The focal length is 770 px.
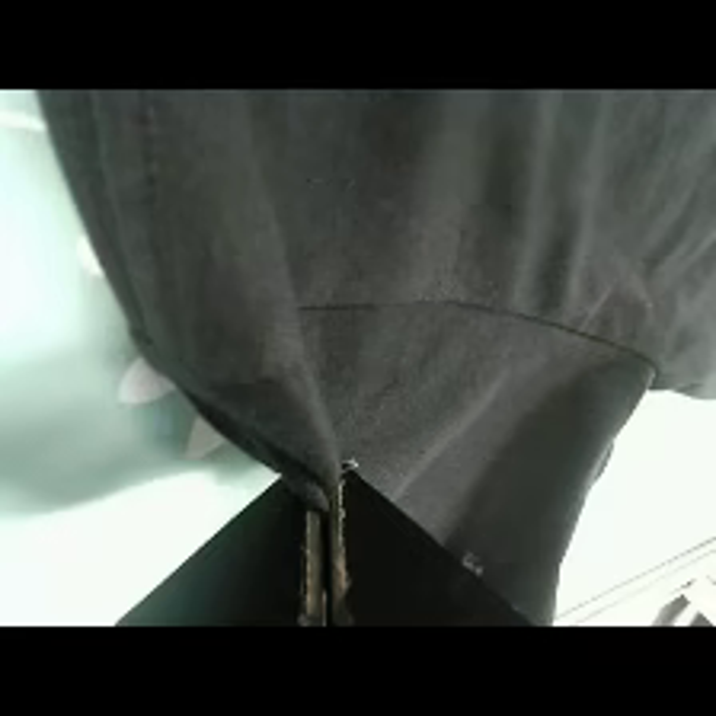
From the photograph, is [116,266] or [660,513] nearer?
[116,266]

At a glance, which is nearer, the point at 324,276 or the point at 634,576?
the point at 324,276

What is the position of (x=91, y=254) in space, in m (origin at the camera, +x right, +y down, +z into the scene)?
(-0.038, -0.018, 0.119)

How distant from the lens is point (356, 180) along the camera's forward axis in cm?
15.0

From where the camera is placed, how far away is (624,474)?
337mm

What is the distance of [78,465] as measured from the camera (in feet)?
0.456

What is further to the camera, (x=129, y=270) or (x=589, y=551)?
(x=589, y=551)

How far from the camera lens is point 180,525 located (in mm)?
166

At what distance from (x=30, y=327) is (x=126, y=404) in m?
0.025

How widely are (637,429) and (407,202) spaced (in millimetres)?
199

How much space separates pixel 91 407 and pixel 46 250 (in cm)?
3.1

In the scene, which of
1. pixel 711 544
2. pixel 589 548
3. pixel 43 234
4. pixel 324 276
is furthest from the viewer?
pixel 711 544

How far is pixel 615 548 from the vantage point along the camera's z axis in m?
0.392

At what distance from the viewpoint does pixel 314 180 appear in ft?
0.474

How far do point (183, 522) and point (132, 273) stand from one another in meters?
0.064

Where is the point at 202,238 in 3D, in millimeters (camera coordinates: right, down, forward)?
(-22, -22, 130)

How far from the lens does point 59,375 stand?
0.415 ft

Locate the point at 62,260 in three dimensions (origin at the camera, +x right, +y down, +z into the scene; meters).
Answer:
(-0.041, -0.017, 0.117)

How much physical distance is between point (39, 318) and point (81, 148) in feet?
0.089

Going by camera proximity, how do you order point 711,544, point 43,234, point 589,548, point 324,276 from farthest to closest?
point 711,544
point 589,548
point 324,276
point 43,234

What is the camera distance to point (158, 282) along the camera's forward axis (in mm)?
130

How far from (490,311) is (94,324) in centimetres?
11.0

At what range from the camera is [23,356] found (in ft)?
0.396
